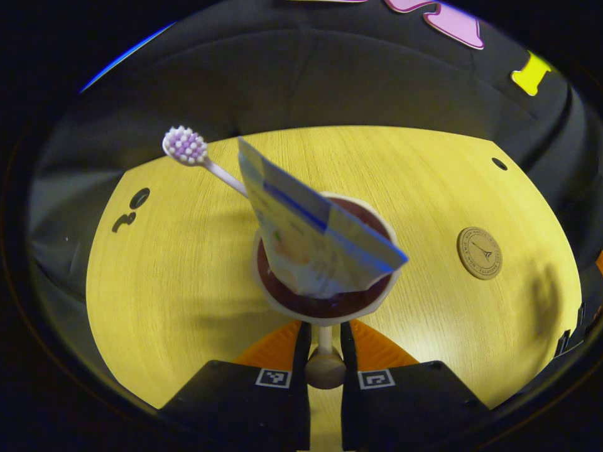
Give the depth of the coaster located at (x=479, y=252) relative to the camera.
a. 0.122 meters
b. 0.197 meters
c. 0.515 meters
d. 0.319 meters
b. 0.197 meters
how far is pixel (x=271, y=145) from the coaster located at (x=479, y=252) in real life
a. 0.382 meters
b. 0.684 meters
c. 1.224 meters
a. 0.382 meters
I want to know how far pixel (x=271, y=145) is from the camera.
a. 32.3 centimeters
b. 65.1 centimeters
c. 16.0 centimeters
a. 32.3 centimeters
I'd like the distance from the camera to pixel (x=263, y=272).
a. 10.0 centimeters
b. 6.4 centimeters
a. 10.0 centimeters
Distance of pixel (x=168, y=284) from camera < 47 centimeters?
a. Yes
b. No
a. Yes
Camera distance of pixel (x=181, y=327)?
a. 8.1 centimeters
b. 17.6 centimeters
b. 17.6 centimeters
